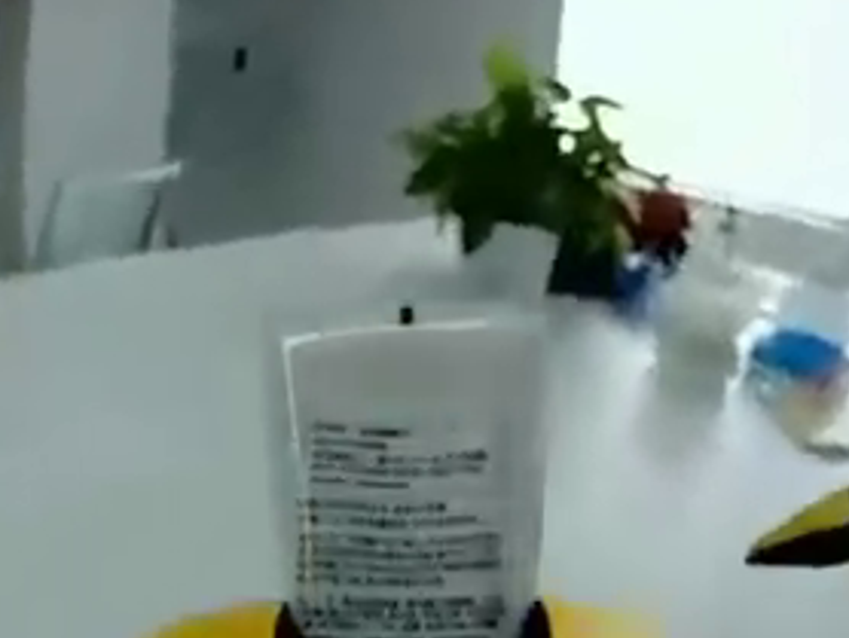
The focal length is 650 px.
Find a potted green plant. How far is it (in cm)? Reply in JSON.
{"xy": [529, 157], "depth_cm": 90.3}
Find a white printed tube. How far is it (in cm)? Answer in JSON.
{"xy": [416, 422], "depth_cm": 11.9}
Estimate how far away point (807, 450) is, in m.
0.565
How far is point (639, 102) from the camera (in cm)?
209.5
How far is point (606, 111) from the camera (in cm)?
98.2
